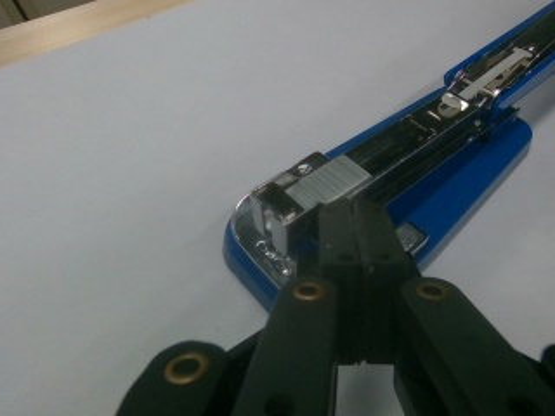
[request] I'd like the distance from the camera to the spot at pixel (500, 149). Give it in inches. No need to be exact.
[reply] Around 6 inches.
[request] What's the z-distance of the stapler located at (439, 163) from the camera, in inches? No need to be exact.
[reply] Around 5 inches.
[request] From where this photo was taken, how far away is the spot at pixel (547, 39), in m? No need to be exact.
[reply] Around 0.15 metres.
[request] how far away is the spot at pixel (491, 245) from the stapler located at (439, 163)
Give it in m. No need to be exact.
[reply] Around 0.04 metres.
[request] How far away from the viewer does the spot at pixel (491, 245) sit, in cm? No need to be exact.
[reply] Around 13 centimetres.
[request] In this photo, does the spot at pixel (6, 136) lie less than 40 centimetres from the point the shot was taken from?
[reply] Yes.
